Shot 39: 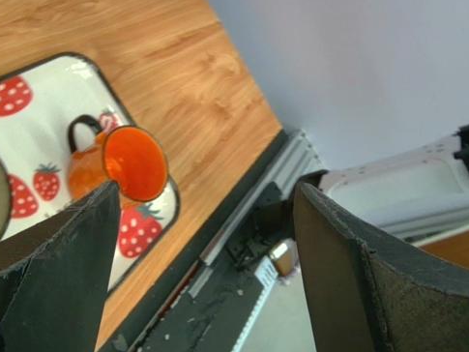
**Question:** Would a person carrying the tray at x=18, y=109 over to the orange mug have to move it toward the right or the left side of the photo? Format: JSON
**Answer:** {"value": "right"}

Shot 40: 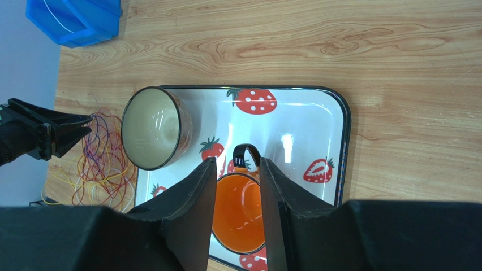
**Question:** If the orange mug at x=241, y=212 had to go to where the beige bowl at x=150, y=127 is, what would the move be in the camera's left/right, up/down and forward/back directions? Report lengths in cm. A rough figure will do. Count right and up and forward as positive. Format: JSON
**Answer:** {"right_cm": -16, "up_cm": 12, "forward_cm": 8}

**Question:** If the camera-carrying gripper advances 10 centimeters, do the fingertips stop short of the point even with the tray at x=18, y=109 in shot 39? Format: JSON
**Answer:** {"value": true}

